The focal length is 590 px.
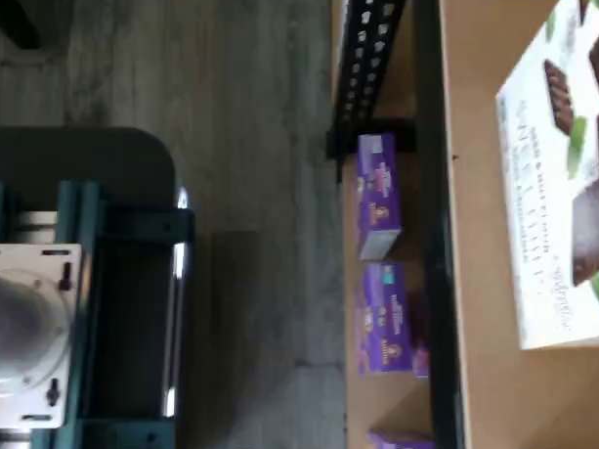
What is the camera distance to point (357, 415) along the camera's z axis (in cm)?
91.0

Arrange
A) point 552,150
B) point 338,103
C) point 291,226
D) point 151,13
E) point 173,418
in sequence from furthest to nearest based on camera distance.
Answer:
point 151,13
point 291,226
point 338,103
point 173,418
point 552,150

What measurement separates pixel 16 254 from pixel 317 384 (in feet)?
1.780

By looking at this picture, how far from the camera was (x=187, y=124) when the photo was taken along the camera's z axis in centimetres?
112.7

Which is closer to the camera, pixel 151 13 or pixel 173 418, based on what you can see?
pixel 173 418

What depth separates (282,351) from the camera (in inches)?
39.65

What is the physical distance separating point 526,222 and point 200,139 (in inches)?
35.20

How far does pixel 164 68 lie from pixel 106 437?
75.1cm

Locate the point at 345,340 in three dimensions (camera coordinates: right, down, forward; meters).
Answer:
(0.079, 0.201, 1.014)

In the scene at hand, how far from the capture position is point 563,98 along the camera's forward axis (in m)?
0.249

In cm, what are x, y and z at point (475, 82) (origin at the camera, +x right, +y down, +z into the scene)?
(10.1, -8.1, 34.2)

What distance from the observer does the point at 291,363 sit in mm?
1002

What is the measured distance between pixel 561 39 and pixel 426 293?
17.2 cm

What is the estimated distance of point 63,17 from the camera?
1192mm

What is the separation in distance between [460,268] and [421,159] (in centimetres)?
10.3

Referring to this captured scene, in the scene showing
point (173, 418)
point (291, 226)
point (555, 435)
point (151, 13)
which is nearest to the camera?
point (555, 435)

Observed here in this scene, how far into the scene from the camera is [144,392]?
2.201ft

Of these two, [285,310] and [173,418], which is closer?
[173,418]

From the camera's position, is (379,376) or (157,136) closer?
(379,376)

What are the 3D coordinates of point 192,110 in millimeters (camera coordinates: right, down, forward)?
(-206, -219, 1136)

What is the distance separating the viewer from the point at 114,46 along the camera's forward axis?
1.174m

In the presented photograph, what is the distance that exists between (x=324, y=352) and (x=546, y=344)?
759 millimetres

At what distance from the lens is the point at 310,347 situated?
1010mm
